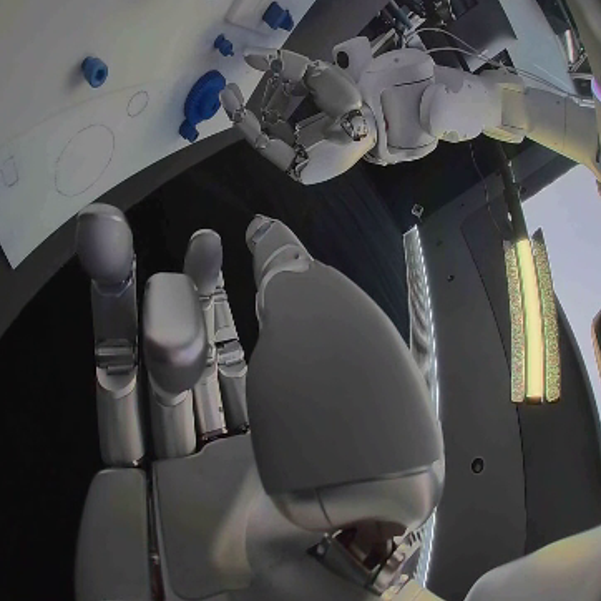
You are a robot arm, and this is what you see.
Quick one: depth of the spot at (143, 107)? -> Depth: 5.7 in.
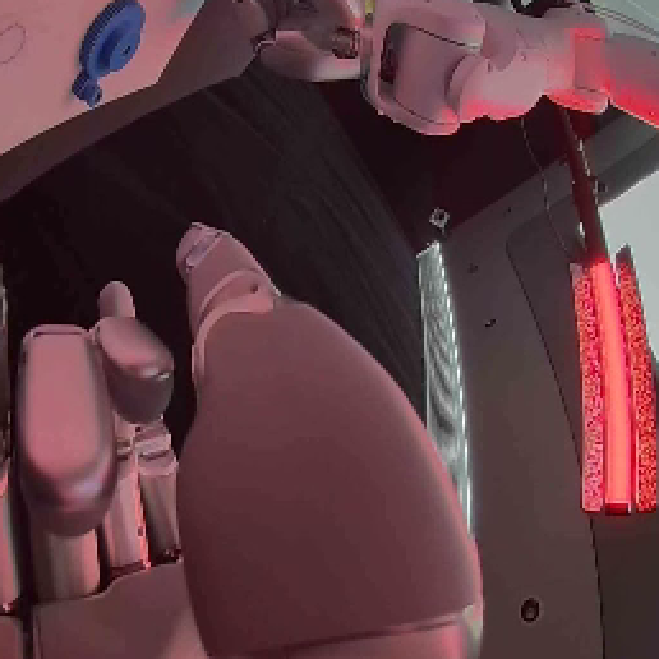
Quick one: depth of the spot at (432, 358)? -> Depth: 109.4 in.
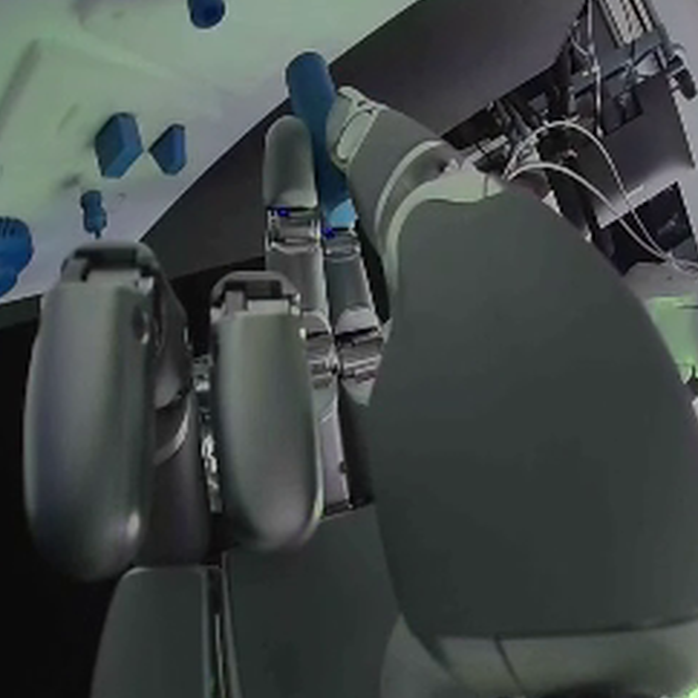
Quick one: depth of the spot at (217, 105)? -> Depth: 8.2 in.
